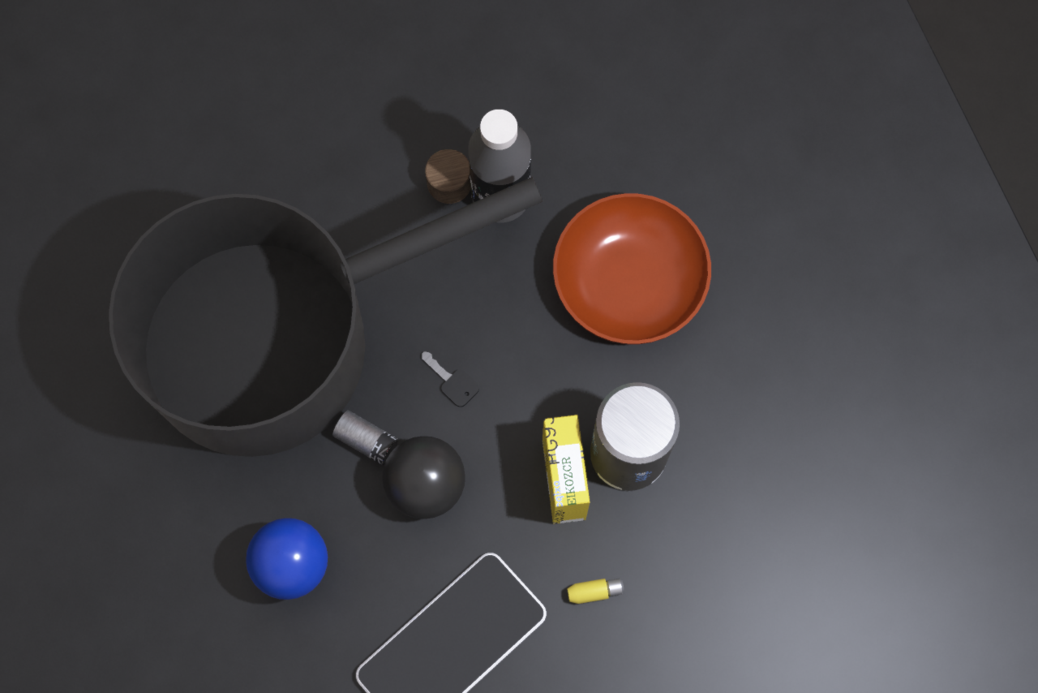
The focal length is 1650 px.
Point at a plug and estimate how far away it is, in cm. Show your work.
Position in the image: (594, 590)
Edge pixels: (569, 594), (623, 585)
Size in pixels = √((623 − 569)² + (594 − 585)²) = 55 px
Physical size ≈ 4.6 cm
Depth = focal length × physical size / size in pixels = 1650 × 4.6 / 55 = 138.0 cm
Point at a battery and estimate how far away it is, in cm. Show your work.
Position in the image: (364, 436)
Edge pixels: (338, 421), (390, 452)
Size in pixels = √((390 − 338)² + (452 − 421)²) = 61 px
Physical size ≈ 5.1 cm
Depth = focal length × physical size / size in pixels = 1650 × 5.1 / 61 = 138.0 cm
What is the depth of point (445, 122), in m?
1.505
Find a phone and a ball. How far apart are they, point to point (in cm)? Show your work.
Phone: at (456, 634), depth ≈ 137.2 cm
Ball: at (286, 558), depth ≈ 133.1 cm
Offset across the image ≈ 15.2 cm
Depth offset = 137.2 − 133.1 = 4.1 cm
Straight-line distance = √(offset across the image² + depth offset²) = √(15.2² + 4.1²) = 15.7 cm
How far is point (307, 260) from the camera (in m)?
1.465
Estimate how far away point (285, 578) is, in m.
1.333
